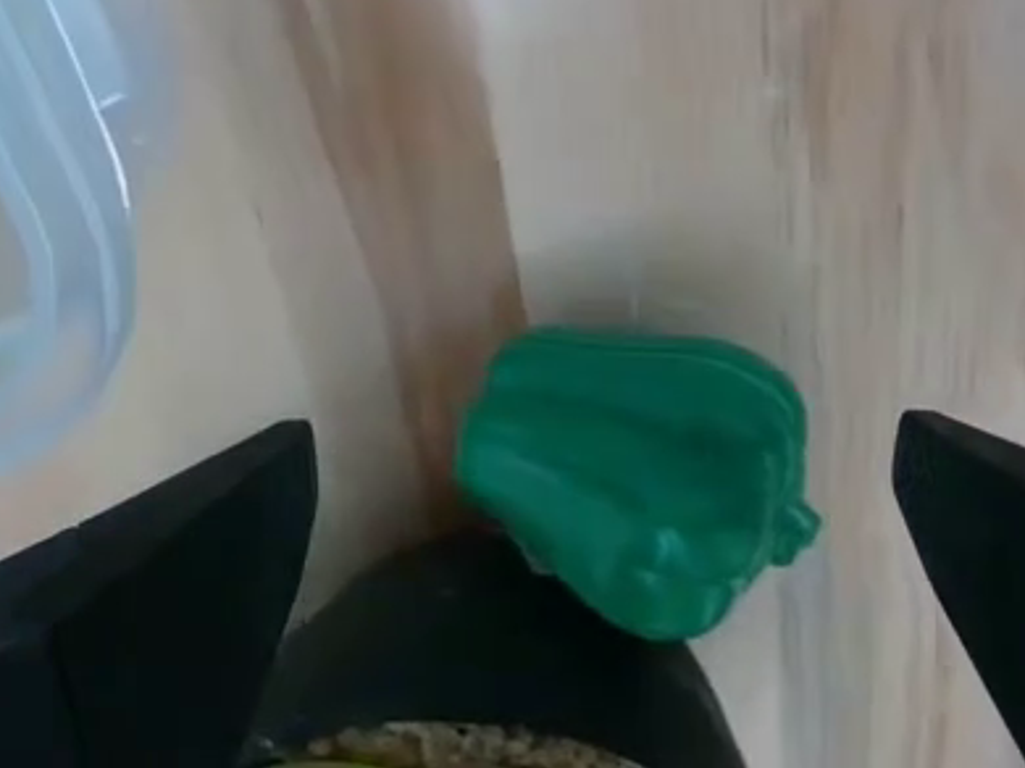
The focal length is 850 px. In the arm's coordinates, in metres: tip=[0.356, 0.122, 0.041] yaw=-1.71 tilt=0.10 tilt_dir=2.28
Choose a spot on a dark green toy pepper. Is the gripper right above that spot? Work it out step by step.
Dark green toy pepper: at (642, 477)
Going straight down, the gripper lands at: (599, 363)
Gap right in the image: about 0.007 m
Gap up in the image: about -0.011 m
Image right, in the arm's axes = (cos(yaw), sin(yaw)) = (cos(-1.71), sin(-1.71)) = (-0.139, -0.990)
Image up, in the arm's axes = (-sin(yaw), cos(yaw)) = (0.990, -0.139)
Move = gap right * image right + gap up * image up = 0.007 * (-0.139, -0.990) + (-0.011) * (0.990, -0.139) = (-0.012, -0.005) m
Goal = tip + move = (0.356, 0.122) + (-0.012, -0.005) = (0.344, 0.117) m
Distance to move = sqrt((-0.012)^2 + (-0.005)^2) = 0.013 m
Lined up (within 0.02 m)? 0.013 < 0.02, so yes
